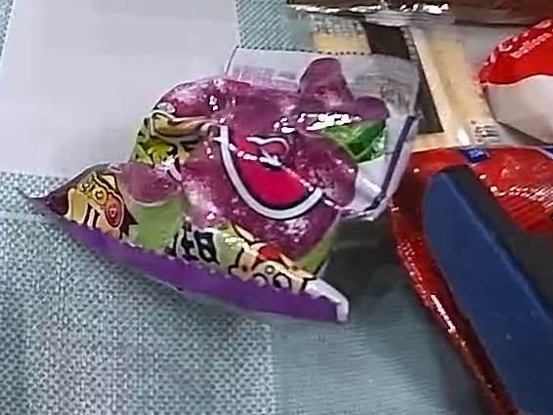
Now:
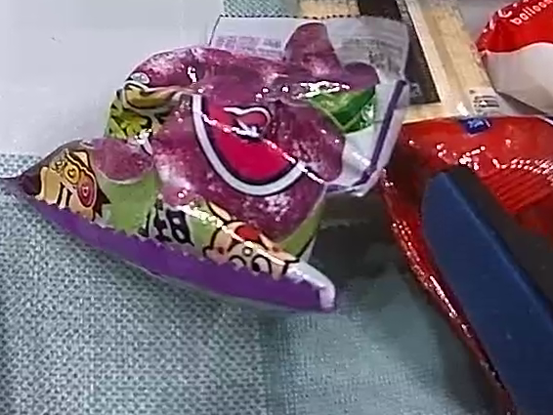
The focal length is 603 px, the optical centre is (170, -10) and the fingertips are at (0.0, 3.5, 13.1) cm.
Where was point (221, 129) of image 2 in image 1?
[245, 158]
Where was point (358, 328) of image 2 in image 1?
[363, 343]
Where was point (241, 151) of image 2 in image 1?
[264, 178]
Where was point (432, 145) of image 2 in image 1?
[434, 168]
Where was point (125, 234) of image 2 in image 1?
[154, 253]
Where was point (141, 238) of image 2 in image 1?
[169, 257]
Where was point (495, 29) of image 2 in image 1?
[496, 62]
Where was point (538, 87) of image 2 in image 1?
[536, 116]
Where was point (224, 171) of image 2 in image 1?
[248, 196]
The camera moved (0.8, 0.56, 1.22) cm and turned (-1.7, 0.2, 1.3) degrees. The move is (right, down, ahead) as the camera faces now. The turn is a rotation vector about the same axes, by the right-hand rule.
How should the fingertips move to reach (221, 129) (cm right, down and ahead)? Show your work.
Match in image 1: (245, 158)
Lens distortion: too large to triangulate
Depth ~ 14.4 cm
Right of the camera = (x - centre x) * depth / focal length = (221 - 170) * 14.4 / 603 = 1.2 cm
Down from the camera = (y - centre y) * depth / focal length = (129 - (-10)) * 14.4 / 603 = 3.3 cm
Offset = (right, down, depth) - fingertips = (1.2, 3.3, 14.4) - (0.0, 3.5, 13.1) = (1.2, -0.2, 1.3) cm
If I closed now, would that point be between the fingertips? maybe
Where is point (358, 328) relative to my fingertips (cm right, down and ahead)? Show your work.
Match in image 1: (363, 343)
Lens distortion: too large to triangulate
Depth ~ 17.0 cm
Right of the camera ~ 6.2 cm
Down from the camera ~ 11.2 cm
Offset = (right, down, depth) - fingertips = (6.2, 11.2, 17.0) - (0.0, 3.5, 13.1) = (6.2, 7.7, 3.9) cm
If I closed now, would that point be between the fingertips? no
